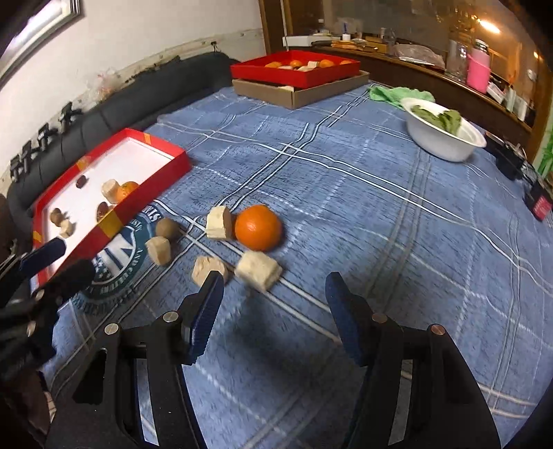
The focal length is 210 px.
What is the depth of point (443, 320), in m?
0.107
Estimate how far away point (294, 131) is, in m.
0.282
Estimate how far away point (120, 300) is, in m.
0.146
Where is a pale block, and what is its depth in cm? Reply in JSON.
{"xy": [257, 269], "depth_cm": 13.3}
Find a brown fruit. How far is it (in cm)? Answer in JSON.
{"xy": [166, 227], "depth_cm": 17.0}
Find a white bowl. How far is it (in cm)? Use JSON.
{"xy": [439, 138], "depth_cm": 19.8}
